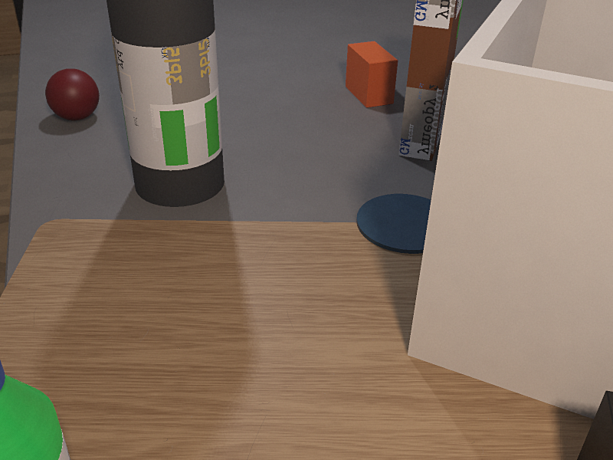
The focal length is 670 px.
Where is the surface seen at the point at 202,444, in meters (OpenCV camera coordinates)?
(-0.065, 0.133, 0.416)

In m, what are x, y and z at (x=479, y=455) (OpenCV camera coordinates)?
(0.107, 0.139, 0.414)

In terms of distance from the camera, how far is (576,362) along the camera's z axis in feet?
1.377

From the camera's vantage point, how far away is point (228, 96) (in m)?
0.834

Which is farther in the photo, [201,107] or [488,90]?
[201,107]

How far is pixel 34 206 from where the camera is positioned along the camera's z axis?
0.627 metres

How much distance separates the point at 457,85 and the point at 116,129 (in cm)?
49.6

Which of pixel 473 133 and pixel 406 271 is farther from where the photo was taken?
pixel 406 271

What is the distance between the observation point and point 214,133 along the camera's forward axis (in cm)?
61.4

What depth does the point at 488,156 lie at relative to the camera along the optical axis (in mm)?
372

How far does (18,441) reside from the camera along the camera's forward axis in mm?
281

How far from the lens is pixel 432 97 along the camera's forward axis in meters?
0.671

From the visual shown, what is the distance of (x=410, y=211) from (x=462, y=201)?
229 millimetres

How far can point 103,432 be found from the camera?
42.2 centimetres

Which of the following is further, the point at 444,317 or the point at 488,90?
the point at 444,317

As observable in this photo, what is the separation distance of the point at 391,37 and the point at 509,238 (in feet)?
2.260

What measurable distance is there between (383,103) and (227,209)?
28.8 centimetres
